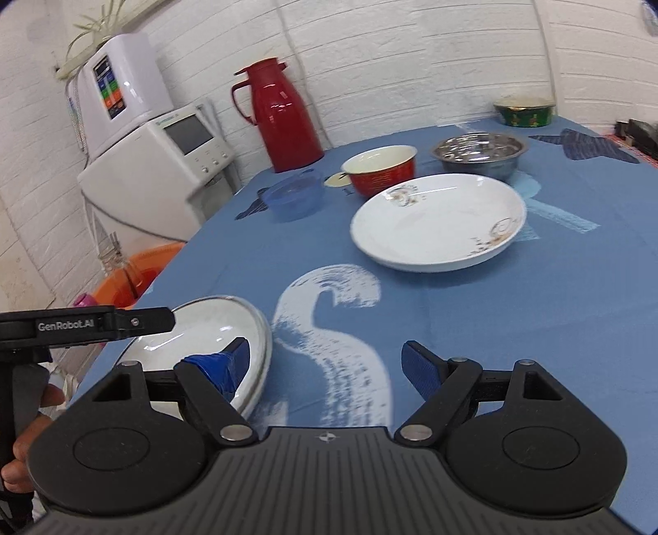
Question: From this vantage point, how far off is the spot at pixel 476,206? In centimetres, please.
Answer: 31.2 cm.

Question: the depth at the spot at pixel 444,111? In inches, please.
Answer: 27.0 in.

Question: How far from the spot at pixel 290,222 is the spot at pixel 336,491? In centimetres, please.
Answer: 43.7 cm.

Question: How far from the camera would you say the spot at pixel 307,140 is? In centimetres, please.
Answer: 71.4 cm.

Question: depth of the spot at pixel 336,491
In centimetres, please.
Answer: 4.1 cm.

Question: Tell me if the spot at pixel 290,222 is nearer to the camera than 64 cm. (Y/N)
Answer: Y.

